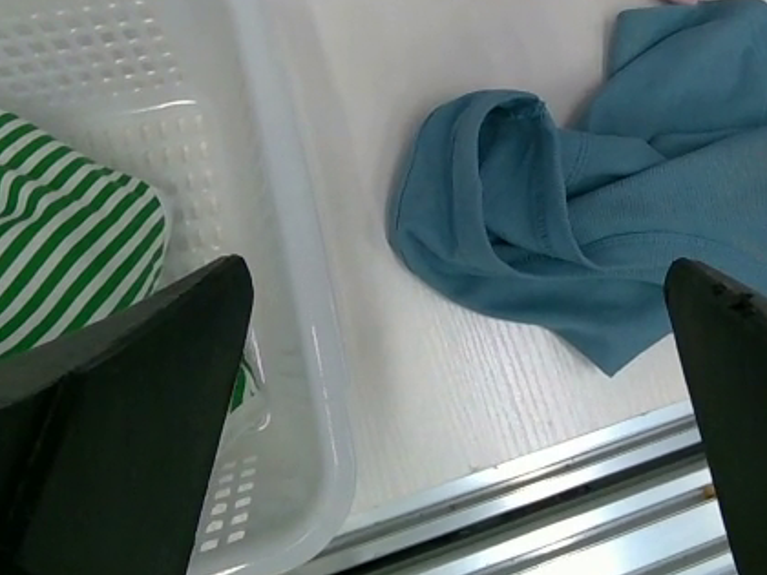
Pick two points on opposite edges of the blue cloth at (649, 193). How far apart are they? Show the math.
Real span ≈ 19.2 cm
Edges: (625, 13), (668, 332)
Span in the image = √((668 − 625)² + (332 − 13)²) = 322 px
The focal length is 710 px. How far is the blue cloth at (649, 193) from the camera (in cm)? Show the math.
Depth = focal length × real span / span in the image = 710 × 19.2 / 322 = 42.3 cm
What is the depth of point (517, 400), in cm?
40.2
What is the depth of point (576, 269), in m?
0.377
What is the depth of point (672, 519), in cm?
40.5
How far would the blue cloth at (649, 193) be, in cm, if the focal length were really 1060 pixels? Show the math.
Depth = focal length × real span / span in the image = 1060 × 19.2 / 322 = 63.2 cm
